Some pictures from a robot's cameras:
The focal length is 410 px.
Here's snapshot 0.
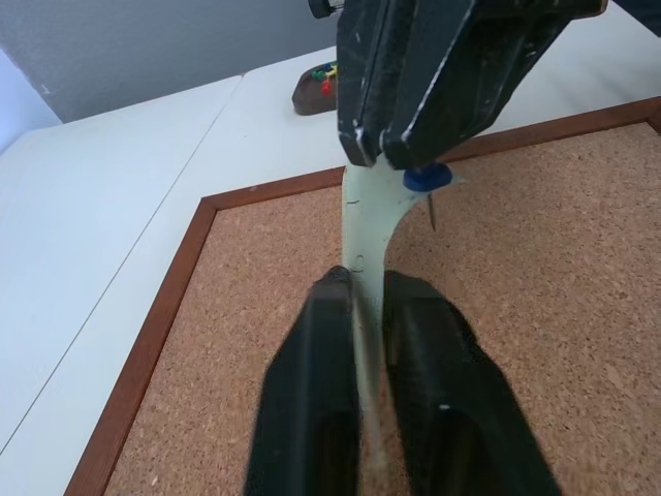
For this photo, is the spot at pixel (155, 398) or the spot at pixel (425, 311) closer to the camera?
The spot at pixel (425, 311).
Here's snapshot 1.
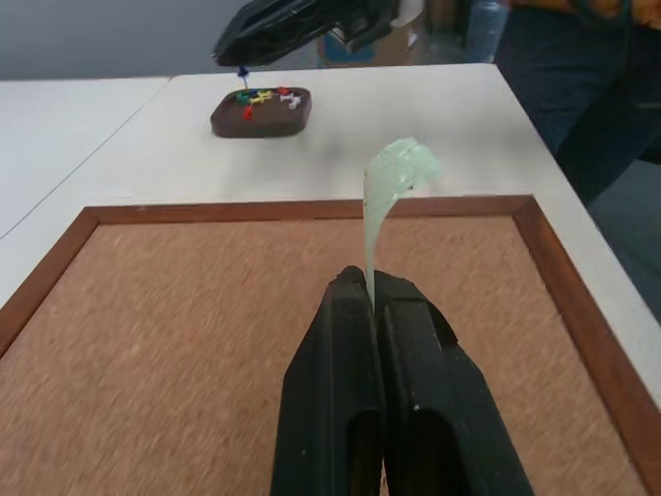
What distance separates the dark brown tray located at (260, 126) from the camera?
14.4 in.
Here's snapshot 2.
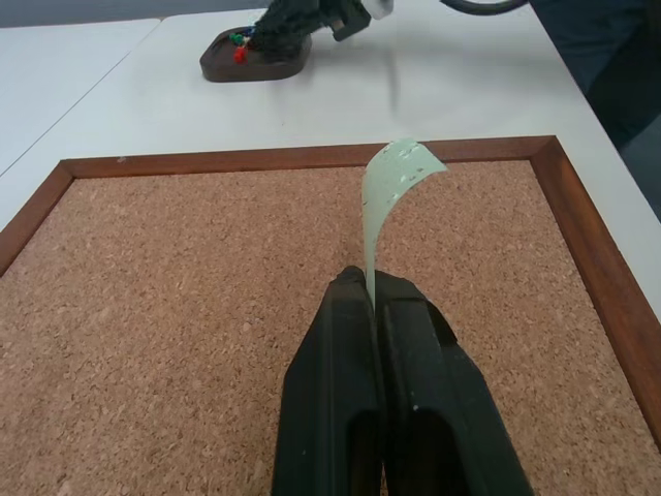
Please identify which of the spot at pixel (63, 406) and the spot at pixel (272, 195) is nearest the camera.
The spot at pixel (63, 406).
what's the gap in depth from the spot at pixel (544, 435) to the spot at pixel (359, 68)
8.1 in.
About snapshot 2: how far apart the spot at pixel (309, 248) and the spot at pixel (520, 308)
3.5 in.
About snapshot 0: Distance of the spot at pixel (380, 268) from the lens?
3.7 in.
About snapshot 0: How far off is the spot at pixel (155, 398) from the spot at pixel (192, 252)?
3.8 in.
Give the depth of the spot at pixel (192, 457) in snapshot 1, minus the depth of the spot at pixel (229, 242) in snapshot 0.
-4.1 in.
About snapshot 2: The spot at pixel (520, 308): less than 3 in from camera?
No.
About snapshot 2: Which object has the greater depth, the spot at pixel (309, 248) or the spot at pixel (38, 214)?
The spot at pixel (38, 214).
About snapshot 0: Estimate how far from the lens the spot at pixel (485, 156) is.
9.2 in.
